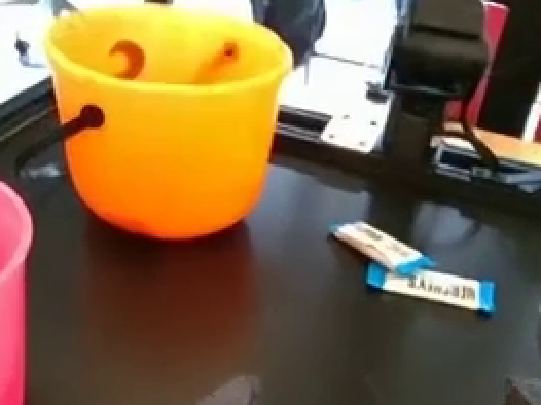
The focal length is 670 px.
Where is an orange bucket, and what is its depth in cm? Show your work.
Position in the image: (145, 136)
Endpoints: (58, 102), (271, 141)
Span in the image = √((271 − 58)² + (141 − 102)²) = 217 px
True span ≈ 14.7 cm
Depth = focal length × true span / span in the image = 670 × 14.7 / 217 = 45.4 cm
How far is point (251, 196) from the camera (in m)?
0.518
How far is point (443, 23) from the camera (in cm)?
55.2
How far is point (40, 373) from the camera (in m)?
0.393
